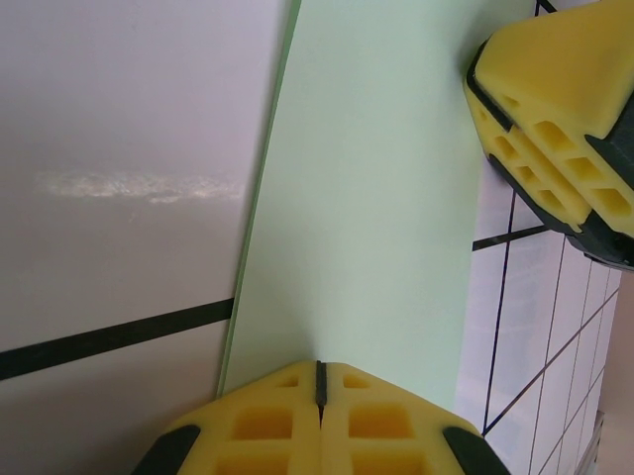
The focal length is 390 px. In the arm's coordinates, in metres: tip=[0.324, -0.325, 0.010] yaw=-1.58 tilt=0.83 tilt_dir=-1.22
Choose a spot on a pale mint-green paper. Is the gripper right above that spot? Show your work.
Pale mint-green paper: pixel (355, 272)
Spot straight below the gripper: (310, 376)
Offset right in the picture ≈ 0.016 m
Offset up in the picture ≈ 0.024 m
Picture right, in the arm's axes = (cos(yaw), sin(yaw)) = (cos(-1.58), sin(-1.58)) = (-0.009, -1.000)
Picture up, in the arm's axes = (-sin(yaw), cos(yaw)) = (1.000, -0.009)
Move = offset right × picture right + offset up × picture up = 0.016 × (-0.009, -1.000) + 0.024 × (1.000, -0.009) = (0.024, -0.016) m
Target = tip + move = (0.324, -0.325) + (0.024, -0.016) = (0.348, -0.341) m
Length of the move = √(0.024² + (-0.016)²) = 0.029 m
Lined up (within 0.02 m)? 0.029 ≥ 0.02, so no
